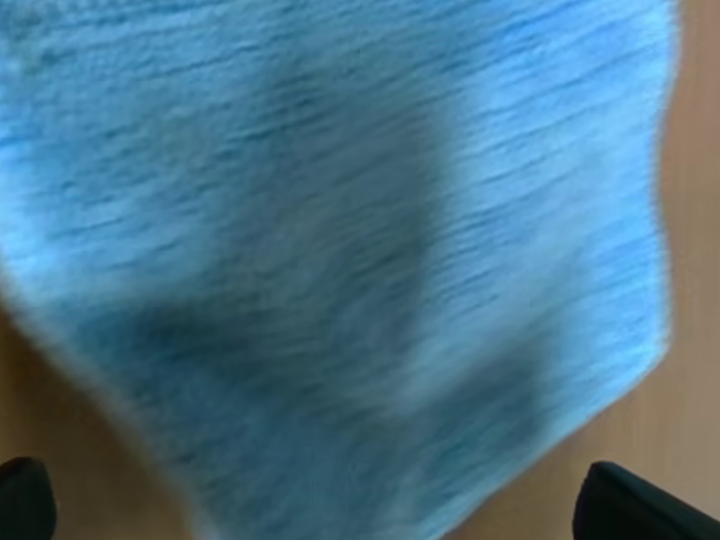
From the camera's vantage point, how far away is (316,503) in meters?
0.120

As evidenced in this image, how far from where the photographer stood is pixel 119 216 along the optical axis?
3.24 inches

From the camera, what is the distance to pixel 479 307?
0.145 metres

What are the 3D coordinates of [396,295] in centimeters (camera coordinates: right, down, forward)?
(0.8, 0.6, 12.8)

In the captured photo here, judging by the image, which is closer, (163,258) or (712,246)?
(163,258)

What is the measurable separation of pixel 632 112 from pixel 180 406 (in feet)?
0.421

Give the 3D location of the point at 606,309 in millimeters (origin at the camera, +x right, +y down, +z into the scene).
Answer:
(72, 12, 175)

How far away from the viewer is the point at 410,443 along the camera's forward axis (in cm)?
14.7

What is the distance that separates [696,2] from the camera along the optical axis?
0.664 feet

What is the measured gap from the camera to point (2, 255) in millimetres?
80

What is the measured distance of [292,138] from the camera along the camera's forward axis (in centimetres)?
10.2

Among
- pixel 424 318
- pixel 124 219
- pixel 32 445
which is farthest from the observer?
pixel 424 318

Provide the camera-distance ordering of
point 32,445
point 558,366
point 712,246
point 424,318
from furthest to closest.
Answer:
point 712,246 → point 558,366 → point 424,318 → point 32,445

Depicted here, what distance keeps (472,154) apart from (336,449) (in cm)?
7.1

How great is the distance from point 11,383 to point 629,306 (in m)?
0.165

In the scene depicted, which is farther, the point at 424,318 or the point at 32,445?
the point at 424,318

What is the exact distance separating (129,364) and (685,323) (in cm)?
24.4

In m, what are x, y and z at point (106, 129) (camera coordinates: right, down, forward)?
(-0.036, -0.020, 0.078)

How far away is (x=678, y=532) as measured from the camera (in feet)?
0.237

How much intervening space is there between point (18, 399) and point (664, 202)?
0.220 m

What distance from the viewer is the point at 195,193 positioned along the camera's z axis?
9.0 cm

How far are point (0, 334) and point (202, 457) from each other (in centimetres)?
4.5

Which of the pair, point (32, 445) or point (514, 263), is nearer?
point (32, 445)
